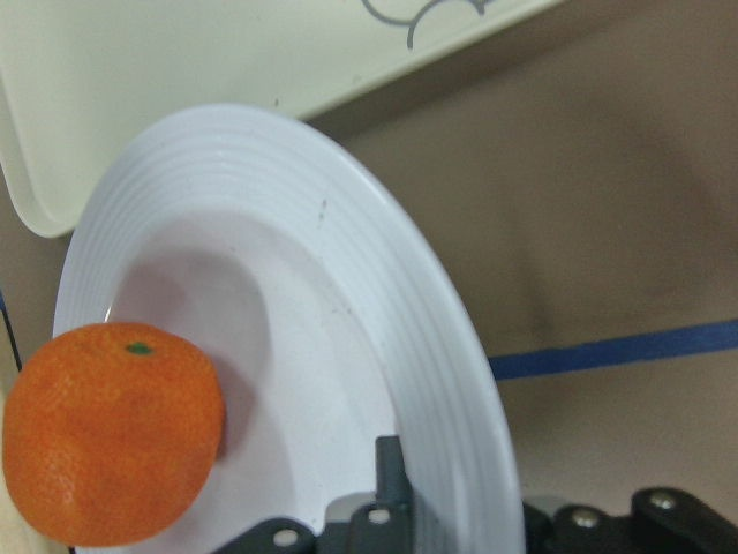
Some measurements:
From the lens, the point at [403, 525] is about 4.3 inches away.
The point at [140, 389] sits 7.9 inches from the camera.
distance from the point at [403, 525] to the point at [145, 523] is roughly 5.2 inches
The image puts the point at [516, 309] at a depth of 8.3 inches.
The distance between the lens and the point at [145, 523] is 7.8 inches.
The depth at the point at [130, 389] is 7.8 inches.
